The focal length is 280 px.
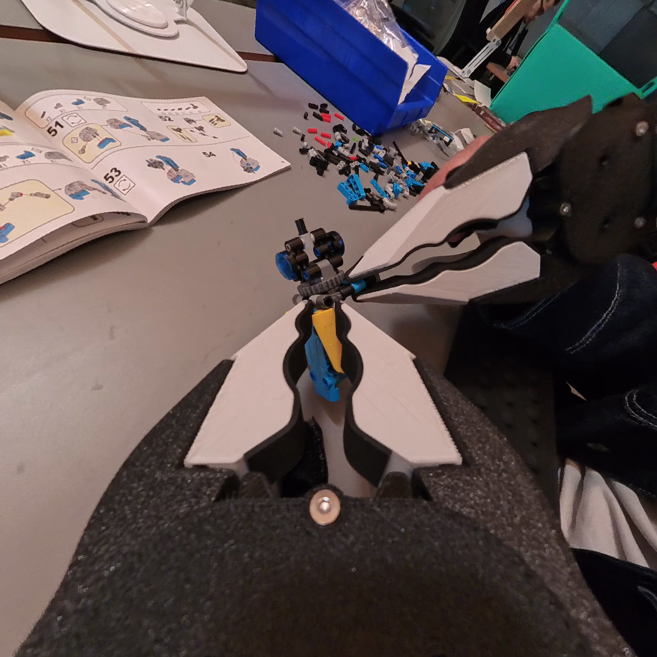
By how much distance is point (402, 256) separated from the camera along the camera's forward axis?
0.468ft

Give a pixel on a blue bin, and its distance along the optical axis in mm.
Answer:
(341, 67), 420 mm

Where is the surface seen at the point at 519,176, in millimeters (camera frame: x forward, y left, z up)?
(134, -92, 74)

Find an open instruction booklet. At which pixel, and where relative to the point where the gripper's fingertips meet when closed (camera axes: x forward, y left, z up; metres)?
(117, 156), offset (0.053, 0.157, 0.114)

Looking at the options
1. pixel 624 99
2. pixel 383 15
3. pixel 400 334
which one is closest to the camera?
pixel 624 99

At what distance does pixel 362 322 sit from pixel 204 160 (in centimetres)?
24.3

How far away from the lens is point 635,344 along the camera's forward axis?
0.255 metres

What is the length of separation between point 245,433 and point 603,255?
0.640ft

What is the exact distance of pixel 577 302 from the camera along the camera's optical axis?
0.862 feet

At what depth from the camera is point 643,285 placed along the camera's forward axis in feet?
0.803

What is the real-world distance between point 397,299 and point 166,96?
0.334m

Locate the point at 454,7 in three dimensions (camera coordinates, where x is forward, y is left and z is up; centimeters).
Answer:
(411.7, -188.8, 479.6)

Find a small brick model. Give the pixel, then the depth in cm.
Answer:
[321, 281], 15.1 cm

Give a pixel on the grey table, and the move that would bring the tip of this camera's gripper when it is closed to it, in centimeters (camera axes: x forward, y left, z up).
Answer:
[106, 355], offset (-0.1, 12.2, -2.9)

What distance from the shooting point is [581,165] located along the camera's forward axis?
0.427 ft

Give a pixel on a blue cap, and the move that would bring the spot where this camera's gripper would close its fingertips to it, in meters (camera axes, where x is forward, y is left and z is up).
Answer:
(283, 265), offset (-0.004, 0.025, 0.020)

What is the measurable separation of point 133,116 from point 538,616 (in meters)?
0.359

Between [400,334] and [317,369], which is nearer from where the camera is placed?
[317,369]

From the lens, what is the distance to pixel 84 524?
0.117 metres

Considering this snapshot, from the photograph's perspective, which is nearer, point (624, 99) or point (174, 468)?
point (174, 468)

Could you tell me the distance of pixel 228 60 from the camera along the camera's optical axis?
379 mm

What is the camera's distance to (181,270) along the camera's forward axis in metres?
0.196
